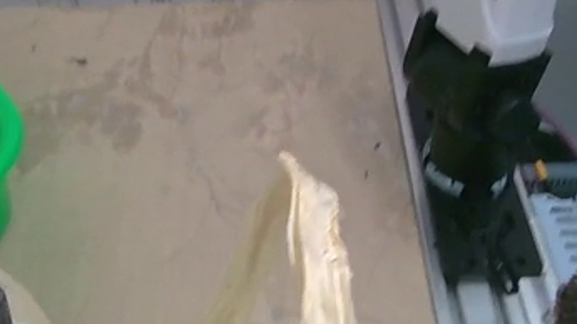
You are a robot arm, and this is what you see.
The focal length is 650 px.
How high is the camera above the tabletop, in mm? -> Approximately 417 millimeters
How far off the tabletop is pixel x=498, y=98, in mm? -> Approximately 124 millimeters
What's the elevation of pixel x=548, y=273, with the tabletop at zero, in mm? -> Approximately 0 millimeters
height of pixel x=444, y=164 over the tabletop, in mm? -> Approximately 34 millimeters
